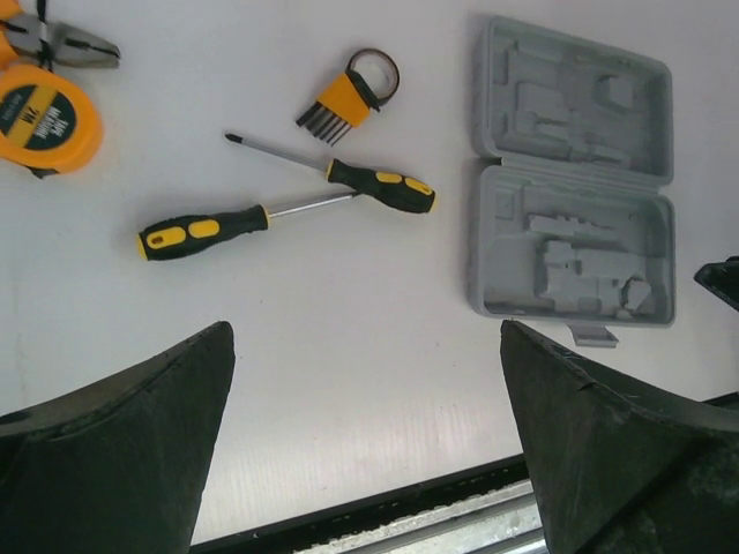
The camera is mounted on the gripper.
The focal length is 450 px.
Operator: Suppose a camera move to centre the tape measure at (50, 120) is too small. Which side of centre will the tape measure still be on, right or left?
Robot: left
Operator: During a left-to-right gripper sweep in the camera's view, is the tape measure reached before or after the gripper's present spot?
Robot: before
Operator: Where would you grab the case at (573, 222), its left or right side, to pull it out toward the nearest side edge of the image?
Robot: right
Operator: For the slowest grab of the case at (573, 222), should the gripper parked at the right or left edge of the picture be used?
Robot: left
